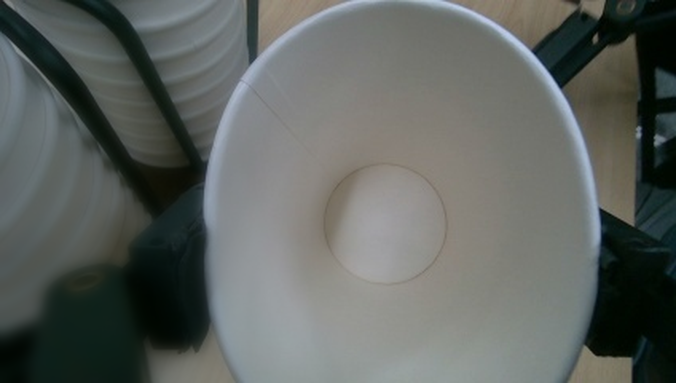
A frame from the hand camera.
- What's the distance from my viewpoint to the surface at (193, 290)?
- around 7.2 cm
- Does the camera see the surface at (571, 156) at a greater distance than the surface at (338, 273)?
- no
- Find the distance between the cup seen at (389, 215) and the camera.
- around 14.9 cm
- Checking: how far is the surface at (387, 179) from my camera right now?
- around 14.7 cm
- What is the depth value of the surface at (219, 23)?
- around 14.3 cm
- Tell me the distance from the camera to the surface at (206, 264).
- around 7.5 cm
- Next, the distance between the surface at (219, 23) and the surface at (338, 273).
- around 11.5 cm
